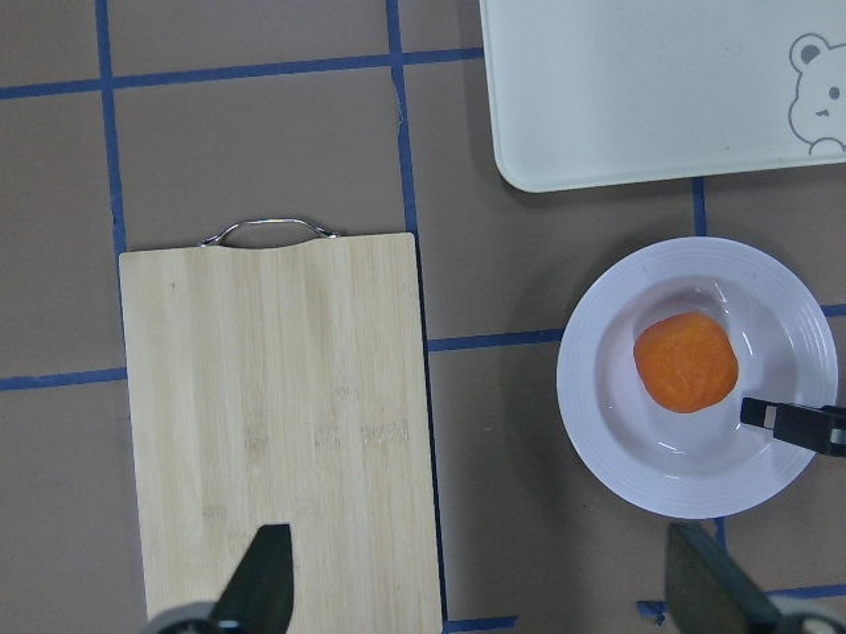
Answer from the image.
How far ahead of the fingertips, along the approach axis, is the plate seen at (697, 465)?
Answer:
13.1 in
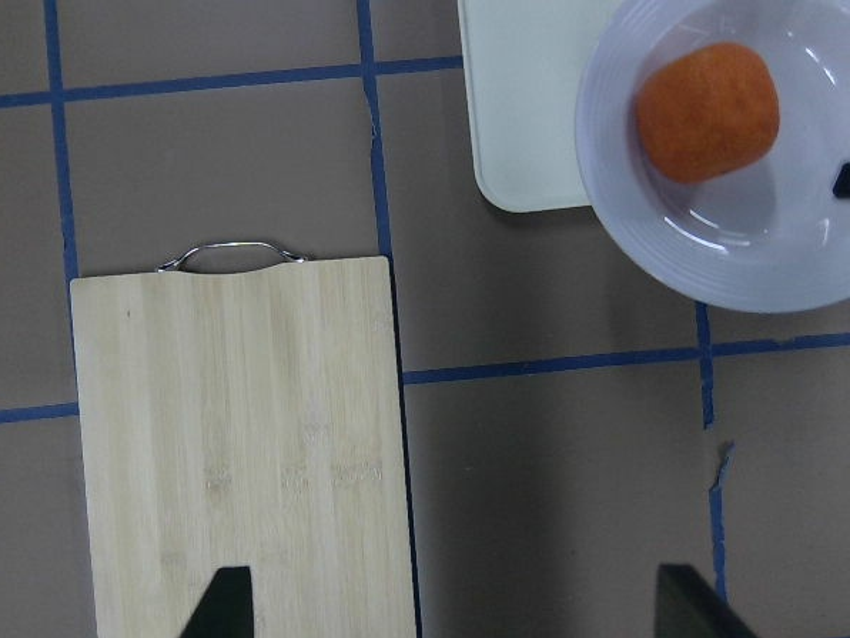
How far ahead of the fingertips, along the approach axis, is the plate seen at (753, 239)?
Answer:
9.9 in
